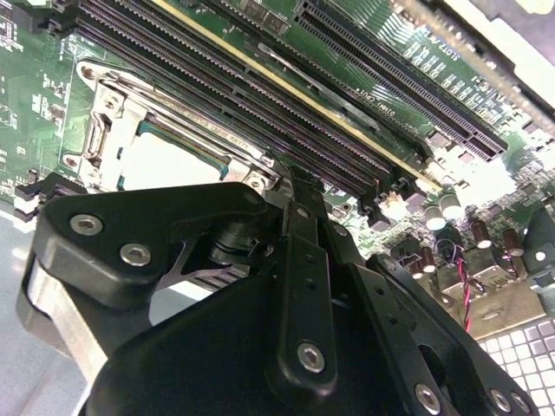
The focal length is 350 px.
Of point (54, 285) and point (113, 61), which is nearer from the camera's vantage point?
point (54, 285)

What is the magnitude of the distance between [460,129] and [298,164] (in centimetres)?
6.4

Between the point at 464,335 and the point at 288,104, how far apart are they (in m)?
0.096

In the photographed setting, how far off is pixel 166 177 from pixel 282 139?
0.058 meters

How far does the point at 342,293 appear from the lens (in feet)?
0.319

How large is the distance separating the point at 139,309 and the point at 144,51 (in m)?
0.099

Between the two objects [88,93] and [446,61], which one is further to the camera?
[88,93]

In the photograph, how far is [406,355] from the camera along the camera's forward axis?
71 millimetres

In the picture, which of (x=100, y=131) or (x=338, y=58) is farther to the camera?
(x=100, y=131)

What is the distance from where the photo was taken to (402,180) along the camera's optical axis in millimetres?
135

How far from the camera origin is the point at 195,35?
0.119 metres

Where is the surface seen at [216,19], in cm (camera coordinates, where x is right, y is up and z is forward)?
(-2.0, 6.3, 11.5)

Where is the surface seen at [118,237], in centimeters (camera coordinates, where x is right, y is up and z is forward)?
(-3.3, -0.7, 7.2)

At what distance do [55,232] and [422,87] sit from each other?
0.364 ft

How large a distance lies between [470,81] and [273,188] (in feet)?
0.287

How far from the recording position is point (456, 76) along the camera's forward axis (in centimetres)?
11.8

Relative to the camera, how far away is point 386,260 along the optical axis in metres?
0.122

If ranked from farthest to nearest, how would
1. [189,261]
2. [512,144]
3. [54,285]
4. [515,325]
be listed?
[515,325] > [512,144] > [189,261] > [54,285]

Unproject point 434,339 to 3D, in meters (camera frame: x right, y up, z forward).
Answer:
(0.043, -0.036, 0.092)

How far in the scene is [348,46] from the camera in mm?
108

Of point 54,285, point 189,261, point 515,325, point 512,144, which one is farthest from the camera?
point 515,325

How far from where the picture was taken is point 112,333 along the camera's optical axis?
0.206 ft

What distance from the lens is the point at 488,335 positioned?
16.3cm
